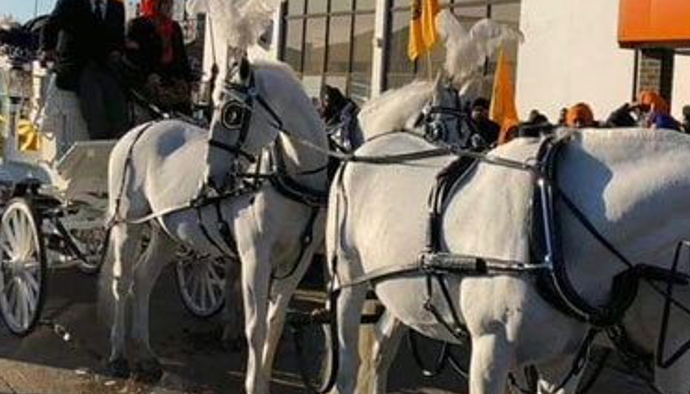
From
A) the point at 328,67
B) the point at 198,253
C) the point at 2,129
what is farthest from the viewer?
the point at 328,67

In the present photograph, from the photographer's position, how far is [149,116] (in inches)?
335

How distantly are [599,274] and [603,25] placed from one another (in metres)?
12.9

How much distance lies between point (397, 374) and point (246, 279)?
188cm

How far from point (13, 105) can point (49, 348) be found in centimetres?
232

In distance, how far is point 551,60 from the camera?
54.4ft

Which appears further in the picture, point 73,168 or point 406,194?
point 73,168

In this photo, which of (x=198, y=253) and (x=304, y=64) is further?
(x=304, y=64)

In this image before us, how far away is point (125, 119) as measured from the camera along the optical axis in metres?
8.13

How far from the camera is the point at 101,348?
24.8ft

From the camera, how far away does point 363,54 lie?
21.7 metres

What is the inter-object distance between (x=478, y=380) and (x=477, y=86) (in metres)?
3.49

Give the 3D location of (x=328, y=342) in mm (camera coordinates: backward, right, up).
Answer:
(-5226, -87, -780)

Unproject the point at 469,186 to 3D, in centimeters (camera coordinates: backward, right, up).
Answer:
(-402, 52, 4)

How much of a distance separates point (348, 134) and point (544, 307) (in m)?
2.43

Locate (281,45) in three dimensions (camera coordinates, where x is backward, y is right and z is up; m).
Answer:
(-24.69, -1.57, 3.80)

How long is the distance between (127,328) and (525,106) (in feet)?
37.5

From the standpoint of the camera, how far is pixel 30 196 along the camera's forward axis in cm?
794

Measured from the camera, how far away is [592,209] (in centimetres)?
357

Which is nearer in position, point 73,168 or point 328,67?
point 73,168

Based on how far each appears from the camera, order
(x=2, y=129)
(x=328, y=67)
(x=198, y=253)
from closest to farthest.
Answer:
(x=198, y=253), (x=2, y=129), (x=328, y=67)

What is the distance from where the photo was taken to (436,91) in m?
6.24

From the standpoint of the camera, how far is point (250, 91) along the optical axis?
5811mm
